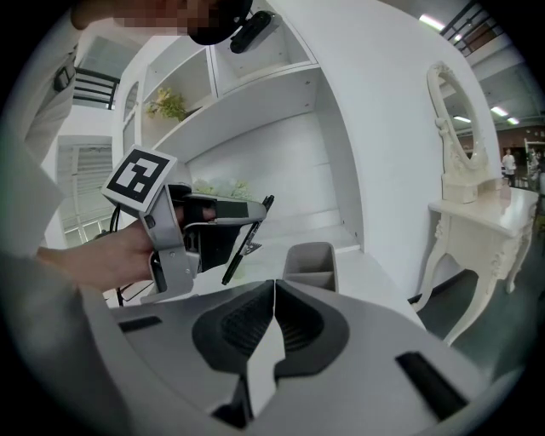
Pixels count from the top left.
Depth reading at the surface at column 272, row 241? [inches] 21 inches
Compute the depth of the surface at column 276, row 157 in camera coordinates. [inches] 20 inches
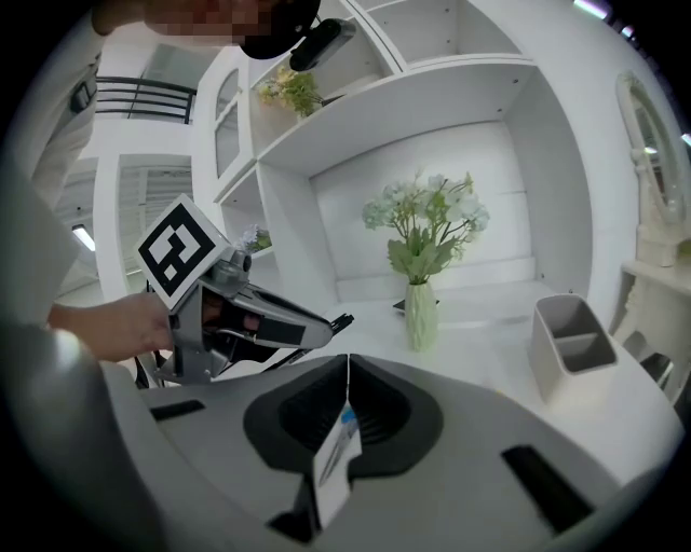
Depth reading at the surface at column 312, row 332? [inches] 6 inches
Compute the depth of the surface at column 281, row 166 in camera coordinates. [inches] 17 inches
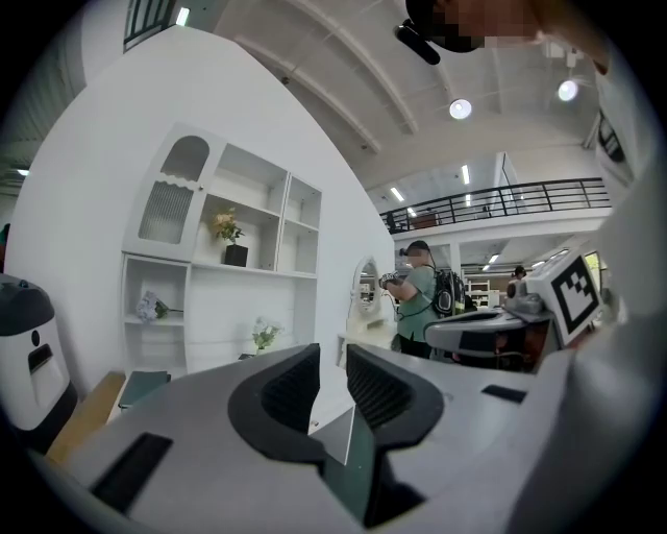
Depth reading at the surface at column 232, row 358? [inches] 30 inches
Compute the depth of the surface at column 373, row 209 in camera coordinates. [inches] 87 inches
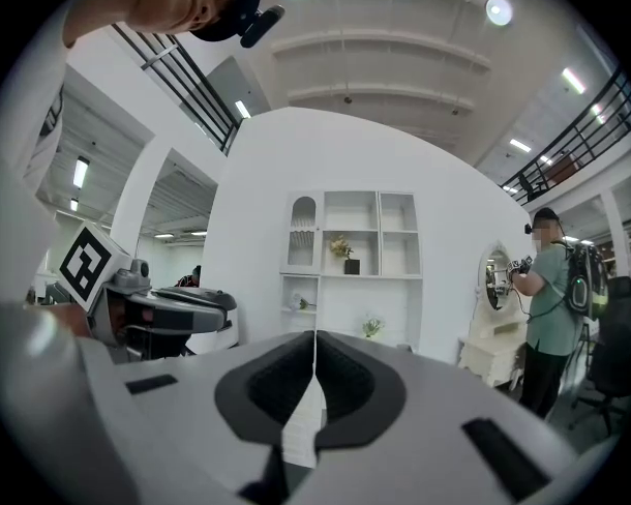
Depth reading at the surface at column 221, row 336? [inches] 38 inches
Compute the depth of the surface at column 382, row 154 in camera coordinates. [inches] 56 inches
